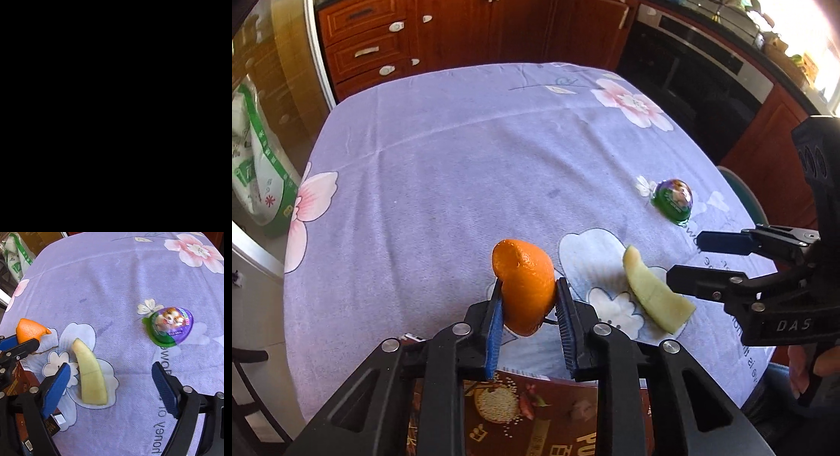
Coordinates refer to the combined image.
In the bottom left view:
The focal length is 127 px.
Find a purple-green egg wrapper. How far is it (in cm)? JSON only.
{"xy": [169, 326], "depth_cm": 13.3}
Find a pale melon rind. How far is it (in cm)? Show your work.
Location: (90, 375)
Endpoints: (79, 373), (101, 369)
Size in the image = sqrt((101 - 79)^2 + (373 - 369)^2) = 22 px
True size: about 2.7 cm
Depth = focal length * true size / size in the image = 127 * 2.7 / 22 = 15.6 cm
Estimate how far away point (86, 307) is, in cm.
19.7
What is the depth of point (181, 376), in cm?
12.8
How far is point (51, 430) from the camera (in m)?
0.110
